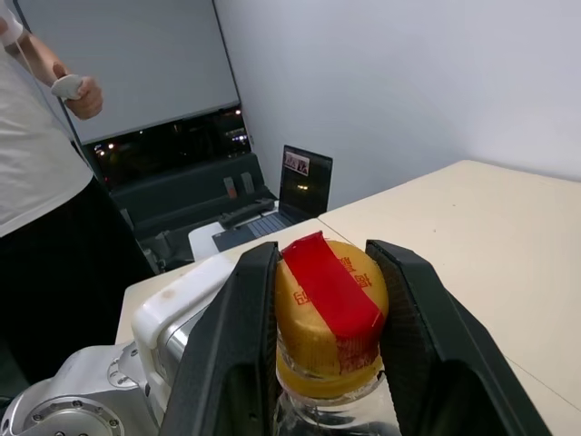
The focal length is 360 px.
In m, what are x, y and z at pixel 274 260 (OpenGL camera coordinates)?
(-0.003, -0.010, -0.080)

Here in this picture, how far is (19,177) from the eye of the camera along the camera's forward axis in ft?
2.55

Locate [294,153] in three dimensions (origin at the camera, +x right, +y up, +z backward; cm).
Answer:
(1.6, 16.6, -97.5)

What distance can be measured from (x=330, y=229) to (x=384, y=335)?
1.974 feet

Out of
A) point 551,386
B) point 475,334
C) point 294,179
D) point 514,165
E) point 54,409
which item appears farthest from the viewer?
point 294,179

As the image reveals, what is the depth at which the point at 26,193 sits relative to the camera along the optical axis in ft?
2.59

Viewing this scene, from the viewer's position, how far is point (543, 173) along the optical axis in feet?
2.19

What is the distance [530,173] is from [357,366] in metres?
0.75

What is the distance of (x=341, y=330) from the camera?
7.7 cm

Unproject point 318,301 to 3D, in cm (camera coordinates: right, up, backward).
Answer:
(0.7, -1.9, -8.0)

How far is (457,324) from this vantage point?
0.06 metres

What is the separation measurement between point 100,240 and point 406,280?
3.246ft

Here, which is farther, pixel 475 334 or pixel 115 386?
pixel 115 386

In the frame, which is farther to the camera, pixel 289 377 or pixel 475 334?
pixel 289 377

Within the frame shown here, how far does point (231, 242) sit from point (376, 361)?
920 millimetres

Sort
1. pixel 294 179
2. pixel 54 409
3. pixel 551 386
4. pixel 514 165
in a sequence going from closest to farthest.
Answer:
pixel 54 409
pixel 551 386
pixel 514 165
pixel 294 179

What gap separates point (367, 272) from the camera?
0.08 metres

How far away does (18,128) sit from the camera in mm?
788

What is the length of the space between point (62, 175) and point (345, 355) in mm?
978

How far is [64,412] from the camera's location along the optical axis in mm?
185

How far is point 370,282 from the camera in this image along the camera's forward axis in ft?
0.26

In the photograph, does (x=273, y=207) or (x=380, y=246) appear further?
(x=273, y=207)

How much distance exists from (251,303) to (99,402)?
6.75 inches
